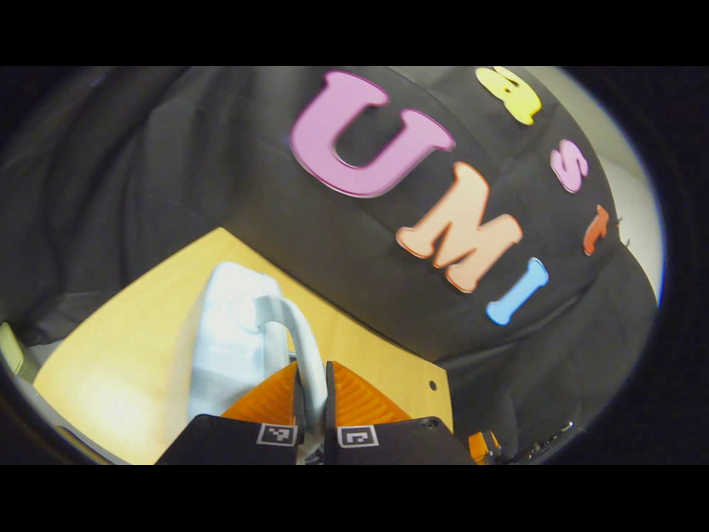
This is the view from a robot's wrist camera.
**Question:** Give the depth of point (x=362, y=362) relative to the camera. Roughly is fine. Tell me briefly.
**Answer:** It's roughly 0.62 meters from the lens.

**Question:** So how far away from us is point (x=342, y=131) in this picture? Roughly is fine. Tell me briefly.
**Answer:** Around 0.43 meters.

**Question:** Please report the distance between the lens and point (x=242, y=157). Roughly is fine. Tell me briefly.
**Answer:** The camera is 0.47 meters from point (x=242, y=157).

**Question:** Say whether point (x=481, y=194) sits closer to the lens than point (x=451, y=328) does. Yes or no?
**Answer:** yes

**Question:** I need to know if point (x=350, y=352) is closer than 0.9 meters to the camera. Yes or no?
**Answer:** yes

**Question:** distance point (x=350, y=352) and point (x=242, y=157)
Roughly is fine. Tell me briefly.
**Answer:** roughly 0.67 meters

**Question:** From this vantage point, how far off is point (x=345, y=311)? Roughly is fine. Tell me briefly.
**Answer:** About 0.72 meters from the camera.

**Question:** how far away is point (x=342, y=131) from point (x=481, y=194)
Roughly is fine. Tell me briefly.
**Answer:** Looks like 0.37 meters.

